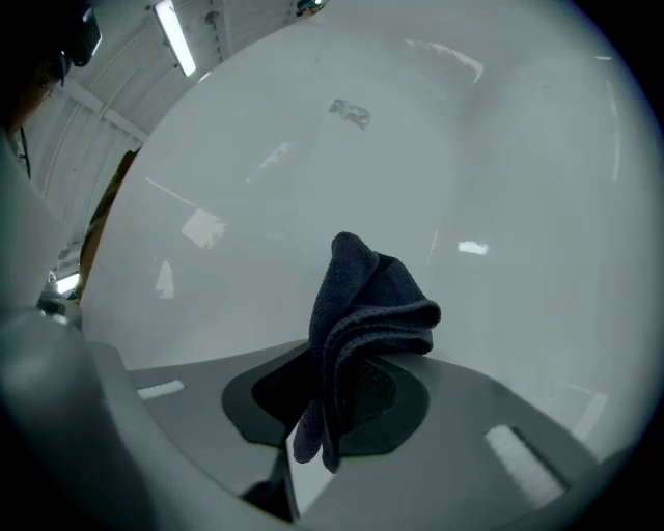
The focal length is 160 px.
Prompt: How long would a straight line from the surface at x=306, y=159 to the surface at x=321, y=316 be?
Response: 18.6 centimetres.

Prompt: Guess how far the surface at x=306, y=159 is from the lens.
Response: 17.7 centimetres.

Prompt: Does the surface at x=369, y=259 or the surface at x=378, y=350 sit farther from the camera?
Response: The surface at x=369, y=259.

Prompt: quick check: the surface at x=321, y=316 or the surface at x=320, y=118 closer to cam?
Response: The surface at x=321, y=316.

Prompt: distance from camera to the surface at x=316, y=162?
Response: 17.9 centimetres.

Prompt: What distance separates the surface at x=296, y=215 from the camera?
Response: 18.3 centimetres.

